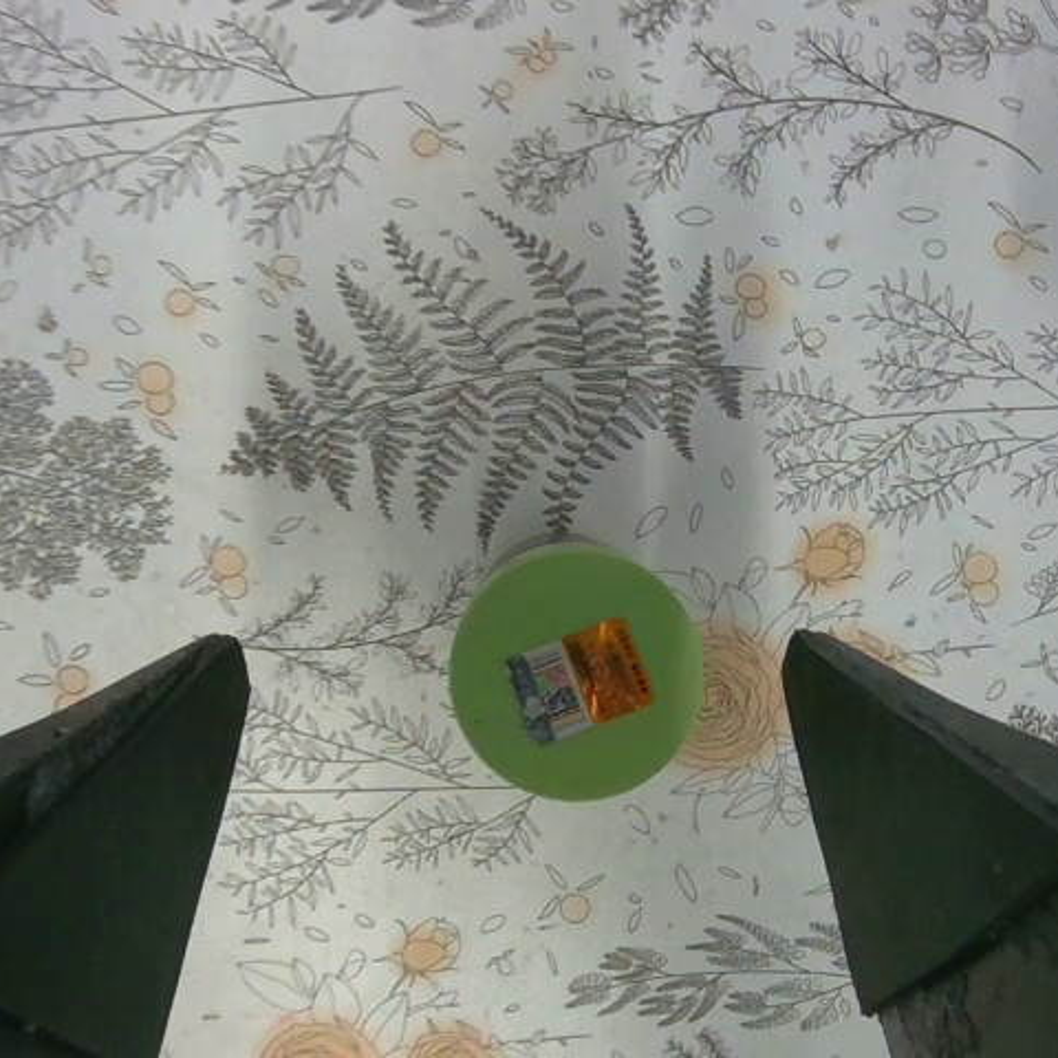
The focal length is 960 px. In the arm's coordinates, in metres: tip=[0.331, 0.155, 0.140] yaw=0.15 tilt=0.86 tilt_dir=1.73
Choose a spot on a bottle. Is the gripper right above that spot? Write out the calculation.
Bottle: at (576, 673)
Spot straight below the gripper: (518, 631)
Offset right in the picture ≈ 0.011 m
Offset up in the picture ≈ -0.008 m
Picture right, in the arm's axes = (cos(yaw), sin(yaw)) = (cos(0.15), sin(0.15)) = (0.989, 0.149)
Picture up, in the arm's axes = (-sin(yaw), cos(yaw)) = (-0.149, 0.989)
Move = offset right × picture right + offset up × picture up = 0.011 × (0.989, 0.149) + (-0.008) × (-0.149, 0.989) = (0.012, -0.006) m
Goal = tip + move = (0.331, 0.155) + (0.012, -0.006) = (0.343, 0.149) m
Distance to move = √(0.012² + (-0.006)²) = 0.013 m
Lined up (within 0.02 m)? 0.013 < 0.02, so yes
